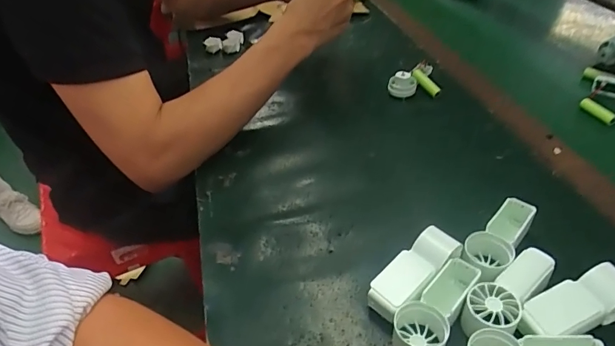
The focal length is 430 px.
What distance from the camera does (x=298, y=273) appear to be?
406 millimetres

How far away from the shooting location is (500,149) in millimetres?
506

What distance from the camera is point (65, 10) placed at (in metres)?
0.404

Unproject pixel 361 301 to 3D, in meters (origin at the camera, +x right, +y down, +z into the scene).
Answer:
(0.047, 0.112, 0.370)

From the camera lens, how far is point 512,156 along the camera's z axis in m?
0.497

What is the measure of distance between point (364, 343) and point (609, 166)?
0.474 metres

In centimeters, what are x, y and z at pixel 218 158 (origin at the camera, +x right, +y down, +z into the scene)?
(-11.1, -1.9, 53.4)

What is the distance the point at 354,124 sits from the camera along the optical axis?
1.952 ft

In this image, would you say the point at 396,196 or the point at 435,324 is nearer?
the point at 435,324

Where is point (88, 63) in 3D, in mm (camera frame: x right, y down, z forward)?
(-223, -112, 435)

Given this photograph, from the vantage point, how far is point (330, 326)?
14.01 inches

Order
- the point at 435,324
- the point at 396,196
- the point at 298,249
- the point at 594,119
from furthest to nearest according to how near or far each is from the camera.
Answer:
1. the point at 594,119
2. the point at 396,196
3. the point at 298,249
4. the point at 435,324

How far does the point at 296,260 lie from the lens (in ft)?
1.356

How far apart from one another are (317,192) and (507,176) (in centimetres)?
20.9

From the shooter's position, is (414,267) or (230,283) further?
(230,283)

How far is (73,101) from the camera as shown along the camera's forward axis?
0.451 metres

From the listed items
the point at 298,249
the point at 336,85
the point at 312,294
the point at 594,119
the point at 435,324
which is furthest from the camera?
the point at 336,85

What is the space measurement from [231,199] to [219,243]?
0.064m

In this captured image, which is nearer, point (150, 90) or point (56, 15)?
point (56, 15)

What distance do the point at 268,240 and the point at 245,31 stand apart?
0.515 meters

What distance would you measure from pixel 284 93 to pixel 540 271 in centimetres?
43.1

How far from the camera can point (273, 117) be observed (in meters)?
0.608

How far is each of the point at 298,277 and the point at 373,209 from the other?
107 millimetres
